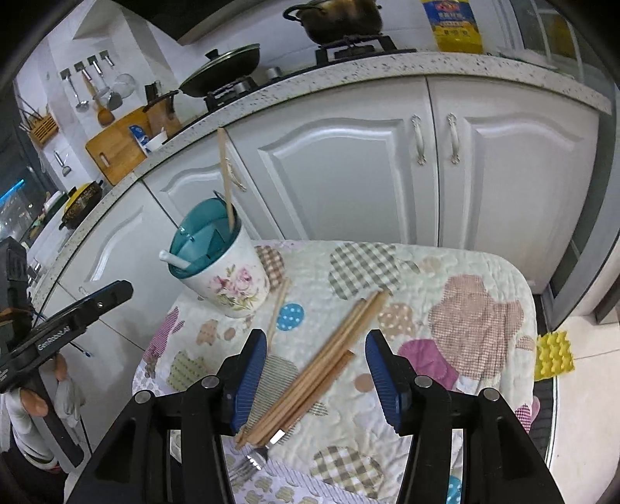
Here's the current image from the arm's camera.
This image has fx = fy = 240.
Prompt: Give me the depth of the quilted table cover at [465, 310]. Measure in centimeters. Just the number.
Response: 23.3

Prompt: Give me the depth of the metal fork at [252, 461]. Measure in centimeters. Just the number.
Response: 19.8

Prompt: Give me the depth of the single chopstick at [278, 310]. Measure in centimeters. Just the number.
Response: 32.8

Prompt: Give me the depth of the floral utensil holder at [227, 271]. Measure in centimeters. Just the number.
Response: 27.4

